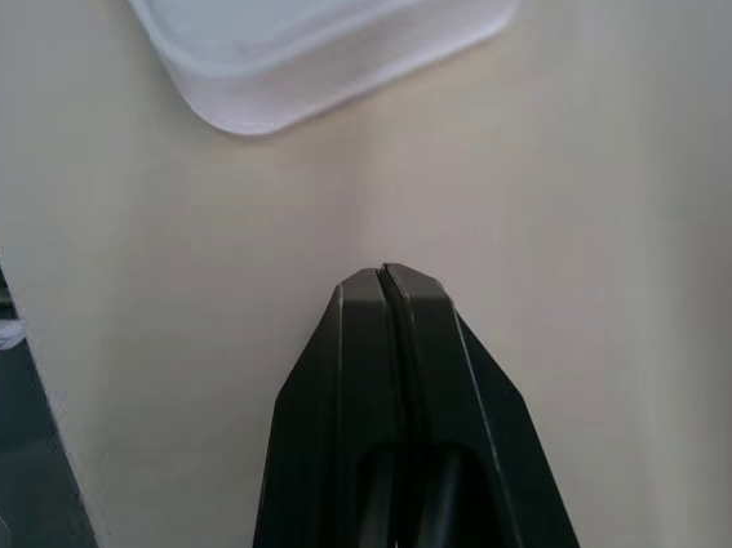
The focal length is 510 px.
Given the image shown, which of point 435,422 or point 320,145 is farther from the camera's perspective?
point 320,145

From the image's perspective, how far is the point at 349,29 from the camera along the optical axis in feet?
0.327

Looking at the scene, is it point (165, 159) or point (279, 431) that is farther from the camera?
point (165, 159)

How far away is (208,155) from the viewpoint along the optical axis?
0.110 m

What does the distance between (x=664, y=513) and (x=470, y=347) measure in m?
0.054

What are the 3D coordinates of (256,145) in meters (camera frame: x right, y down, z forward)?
(-0.024, -0.029, 0.111)

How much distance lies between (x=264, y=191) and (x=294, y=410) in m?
0.059

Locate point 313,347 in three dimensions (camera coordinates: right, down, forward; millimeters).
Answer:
(-8, 10, 72)

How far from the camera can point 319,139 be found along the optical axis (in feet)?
0.365

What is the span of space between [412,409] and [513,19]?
0.329 feet

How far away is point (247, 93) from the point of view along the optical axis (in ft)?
0.334

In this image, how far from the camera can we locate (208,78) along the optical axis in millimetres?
96

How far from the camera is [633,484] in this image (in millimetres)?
91

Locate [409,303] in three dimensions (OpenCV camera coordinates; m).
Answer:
(0.006, 0.004, 0.073)

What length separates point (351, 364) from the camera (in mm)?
65

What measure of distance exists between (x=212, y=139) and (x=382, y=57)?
0.041 meters

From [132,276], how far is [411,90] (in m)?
0.072

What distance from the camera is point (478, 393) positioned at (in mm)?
63

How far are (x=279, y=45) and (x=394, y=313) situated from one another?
0.188 ft

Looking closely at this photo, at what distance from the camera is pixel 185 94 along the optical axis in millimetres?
106

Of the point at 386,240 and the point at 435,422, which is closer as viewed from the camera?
the point at 435,422
